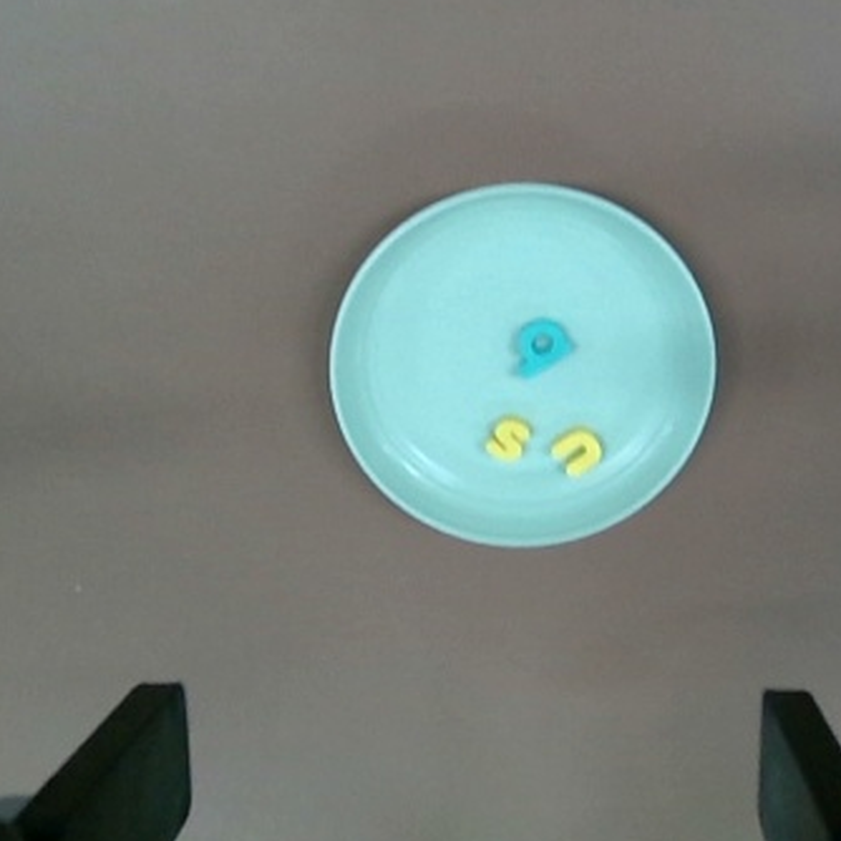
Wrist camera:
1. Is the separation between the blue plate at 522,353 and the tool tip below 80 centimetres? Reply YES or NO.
YES
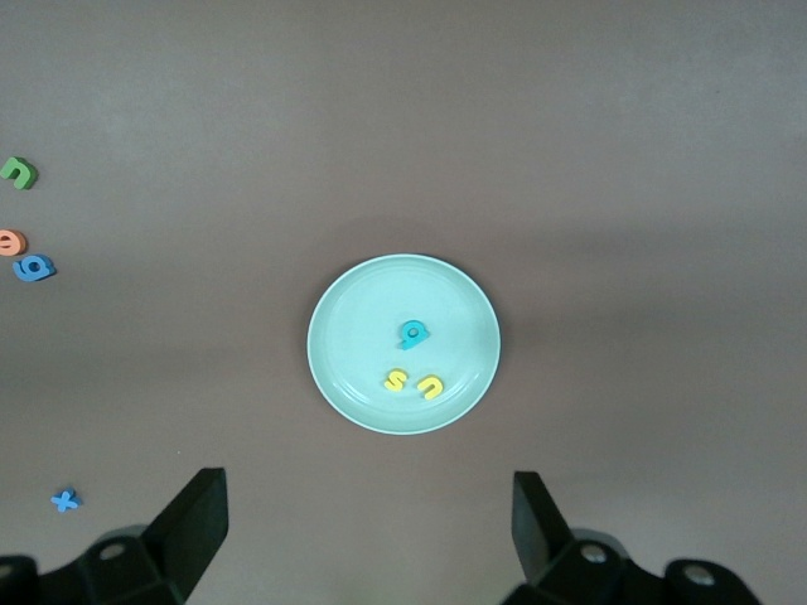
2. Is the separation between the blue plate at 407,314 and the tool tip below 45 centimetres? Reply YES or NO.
YES
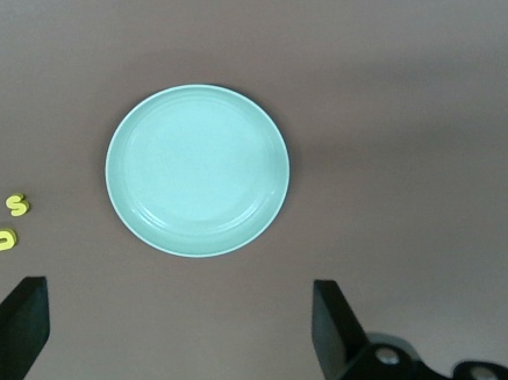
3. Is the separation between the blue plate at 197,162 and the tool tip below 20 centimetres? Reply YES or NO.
NO
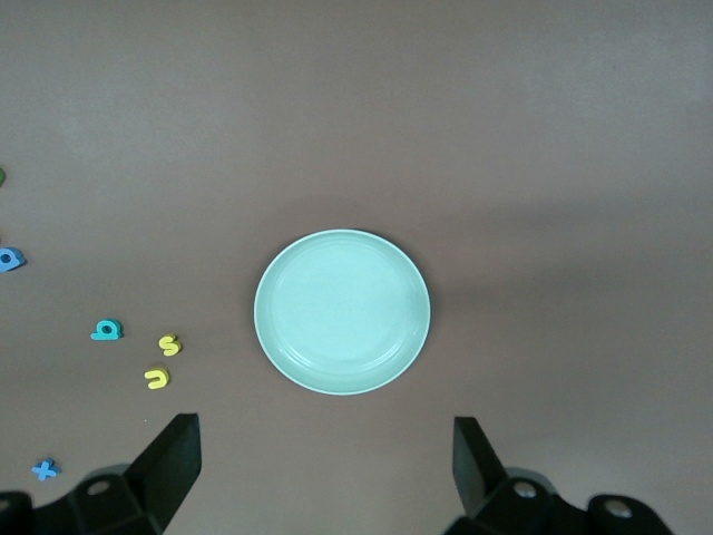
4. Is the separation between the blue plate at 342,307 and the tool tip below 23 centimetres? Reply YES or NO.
NO
